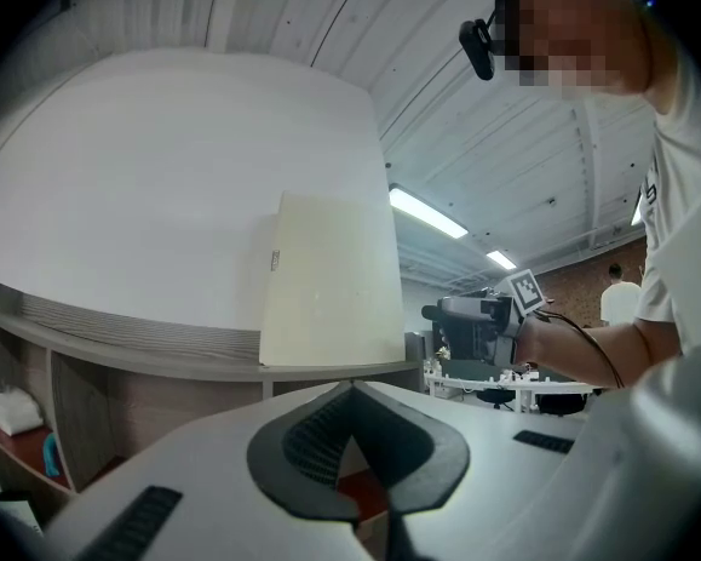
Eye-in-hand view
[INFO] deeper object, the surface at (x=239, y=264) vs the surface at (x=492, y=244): surface at (x=492, y=244)
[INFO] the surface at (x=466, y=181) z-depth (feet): 6
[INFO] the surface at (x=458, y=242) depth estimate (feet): 9
